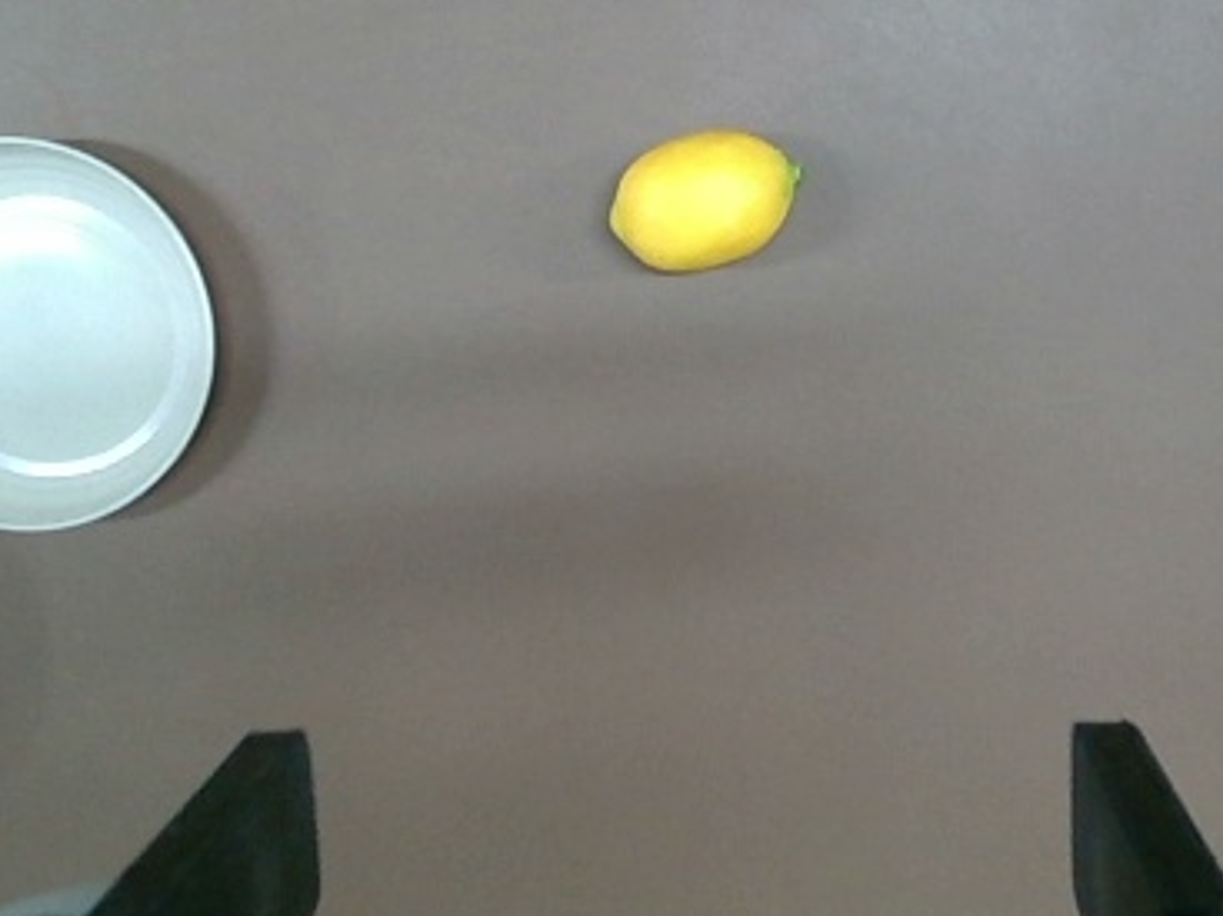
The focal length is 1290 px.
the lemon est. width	0.08 m.
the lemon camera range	0.58 m.
